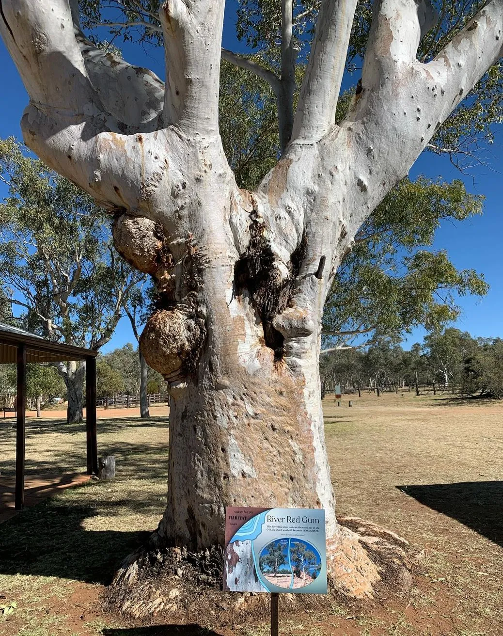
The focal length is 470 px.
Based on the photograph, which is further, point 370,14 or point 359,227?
point 370,14

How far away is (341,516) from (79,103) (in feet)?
13.1

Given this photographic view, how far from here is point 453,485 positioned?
257 inches

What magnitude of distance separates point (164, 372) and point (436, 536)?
9.92 ft

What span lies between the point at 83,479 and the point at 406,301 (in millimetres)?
10110

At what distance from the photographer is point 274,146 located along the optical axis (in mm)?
11578

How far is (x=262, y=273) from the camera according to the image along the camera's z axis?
3213 millimetres

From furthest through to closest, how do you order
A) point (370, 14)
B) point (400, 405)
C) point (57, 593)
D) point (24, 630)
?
point (400, 405), point (370, 14), point (57, 593), point (24, 630)

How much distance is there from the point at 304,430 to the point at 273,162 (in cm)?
979

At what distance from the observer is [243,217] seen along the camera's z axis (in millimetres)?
3227

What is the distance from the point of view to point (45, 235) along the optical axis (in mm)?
17578

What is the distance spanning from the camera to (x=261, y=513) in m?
2.19

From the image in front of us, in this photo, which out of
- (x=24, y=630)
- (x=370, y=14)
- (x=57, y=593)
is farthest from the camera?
(x=370, y=14)

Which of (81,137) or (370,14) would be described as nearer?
(81,137)

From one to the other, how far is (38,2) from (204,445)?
2.97 meters

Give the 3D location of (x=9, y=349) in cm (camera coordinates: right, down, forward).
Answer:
(-452, 59, 877)

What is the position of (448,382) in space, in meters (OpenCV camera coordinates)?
(19.19, 6.25, 45.59)

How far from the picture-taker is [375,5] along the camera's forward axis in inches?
156

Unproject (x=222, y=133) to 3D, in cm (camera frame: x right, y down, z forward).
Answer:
(-69, -432, 1094)

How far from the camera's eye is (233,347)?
2984 mm

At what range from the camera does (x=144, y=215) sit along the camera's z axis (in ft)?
10.4

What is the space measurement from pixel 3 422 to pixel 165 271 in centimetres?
2372

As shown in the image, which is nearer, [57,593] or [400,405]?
[57,593]
